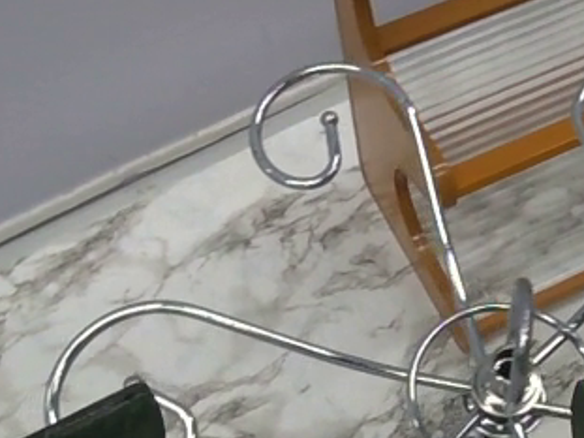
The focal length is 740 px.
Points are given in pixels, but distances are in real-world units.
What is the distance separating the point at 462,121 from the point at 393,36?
176mm

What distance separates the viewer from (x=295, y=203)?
2.107 ft

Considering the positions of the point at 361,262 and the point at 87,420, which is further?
the point at 361,262

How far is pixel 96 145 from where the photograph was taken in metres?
0.68

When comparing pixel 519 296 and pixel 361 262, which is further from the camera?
pixel 361 262

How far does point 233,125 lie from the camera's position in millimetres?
706

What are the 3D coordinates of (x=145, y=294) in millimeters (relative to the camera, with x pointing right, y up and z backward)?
(-117, -63, -620)

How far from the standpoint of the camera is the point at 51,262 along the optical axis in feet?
2.15

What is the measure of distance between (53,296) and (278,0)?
0.31 metres

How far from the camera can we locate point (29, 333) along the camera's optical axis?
2.032ft

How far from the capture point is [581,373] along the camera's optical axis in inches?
20.31

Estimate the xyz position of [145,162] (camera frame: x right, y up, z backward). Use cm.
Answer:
(-12.9, 4.8, -69.7)

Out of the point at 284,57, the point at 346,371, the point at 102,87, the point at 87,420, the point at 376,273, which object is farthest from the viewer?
the point at 284,57

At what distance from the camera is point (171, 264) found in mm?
632

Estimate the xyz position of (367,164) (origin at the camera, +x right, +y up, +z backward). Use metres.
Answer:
(0.061, 0.043, -0.599)

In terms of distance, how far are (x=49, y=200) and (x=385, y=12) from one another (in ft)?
1.12

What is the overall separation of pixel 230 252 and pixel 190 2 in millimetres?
197

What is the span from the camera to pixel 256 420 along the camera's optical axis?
54.4 cm

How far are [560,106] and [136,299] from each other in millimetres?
402

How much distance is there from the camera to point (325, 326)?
0.57m

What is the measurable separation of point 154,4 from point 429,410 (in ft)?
1.21

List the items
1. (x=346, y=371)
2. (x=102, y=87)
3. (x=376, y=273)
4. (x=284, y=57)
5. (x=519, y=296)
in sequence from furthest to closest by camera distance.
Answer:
(x=284, y=57), (x=102, y=87), (x=376, y=273), (x=346, y=371), (x=519, y=296)

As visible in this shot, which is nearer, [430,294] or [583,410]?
[583,410]
